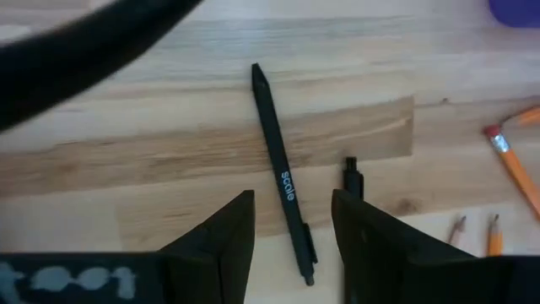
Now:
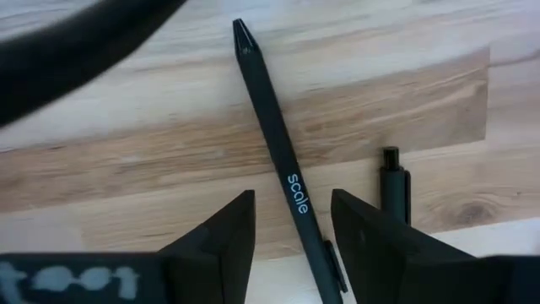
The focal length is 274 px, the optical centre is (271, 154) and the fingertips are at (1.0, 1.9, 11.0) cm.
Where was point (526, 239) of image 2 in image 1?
[439, 226]
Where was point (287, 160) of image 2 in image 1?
[281, 161]
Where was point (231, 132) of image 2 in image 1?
[242, 139]
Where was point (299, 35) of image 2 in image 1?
[293, 76]
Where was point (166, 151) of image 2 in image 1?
[193, 151]
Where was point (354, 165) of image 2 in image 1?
[326, 168]
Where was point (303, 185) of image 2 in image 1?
[291, 180]
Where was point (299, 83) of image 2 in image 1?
[292, 108]
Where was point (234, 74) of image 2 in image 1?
[249, 99]
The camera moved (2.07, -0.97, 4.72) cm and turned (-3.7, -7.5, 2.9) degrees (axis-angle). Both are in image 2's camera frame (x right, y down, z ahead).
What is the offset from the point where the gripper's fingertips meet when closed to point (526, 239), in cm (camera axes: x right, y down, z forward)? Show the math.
In image 1: (439, 226)
Lens distortion: small
With the camera's turn undone = (439, 226) rotated by (3.7, 7.5, -2.9) degrees = (493, 203)
Shift in y = 203 - 239 = -36 px
Pixels from centre = 203 - 154 = 49 px
Depth = (focal length × move down - pixels from centre × move ahead) / shift = (274 × (-0.97) - 49 × 4.72) / (-36) = (-265.78 - 231.28) / (-36) = -497.06 / (-36) = 13.8 cm
Right of the camera ≈ 13.0 cm
Down from the camera ≈ 4.3 cm
From the fingertips = (right, down, depth) - fingertips = (13.0, 4.3, 13.8) - (1.0, 1.9, 11.0) = (12.0, 2.4, 2.8) cm
Between the fingers? no
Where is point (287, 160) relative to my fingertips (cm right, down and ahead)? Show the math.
In image 1: (281, 161)
Lens distortion: small
With the camera's turn undone = (281, 161) rotated by (3.7, 7.5, -2.9) degrees = (317, 142)
Shift in x = 317 - 287 = 30 px
Pixels from centre = 317 - 271 = 46 px
Depth = (focal length × move right - pixels from centre × move ahead) / shift = (274 × 2.07 - 46 × 4.72) / 30 = (567.18 - 217.12) / 30 = 350.06 / 30 = 11.7 cm
Right of the camera = (x - centre x) × depth / focal length = (287 - 271) × 11.7 / 274 = 0.7 cm
Down from the camera = (y - centre y) × depth / focal length = (160 - 154) × 11.7 / 274 = 0.3 cm
From the fingertips = (right, down, depth) - fingertips = (0.7, 0.3, 11.7) - (1.0, 1.9, 11.0) = (-0.3, -1.6, 0.7) cm
Between the fingers? maybe
